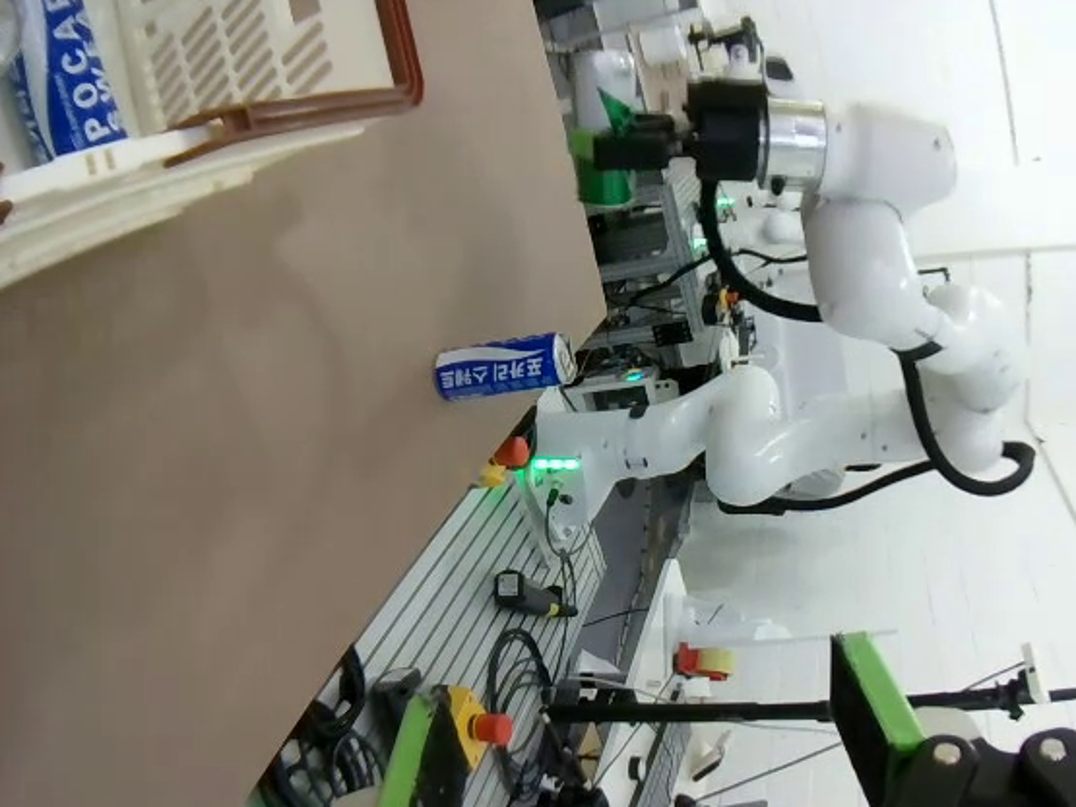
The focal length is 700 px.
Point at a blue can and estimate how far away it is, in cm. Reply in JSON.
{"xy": [524, 363], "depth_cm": 65.8}
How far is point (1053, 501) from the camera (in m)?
2.988
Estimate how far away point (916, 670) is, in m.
2.428
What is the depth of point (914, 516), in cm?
322.3
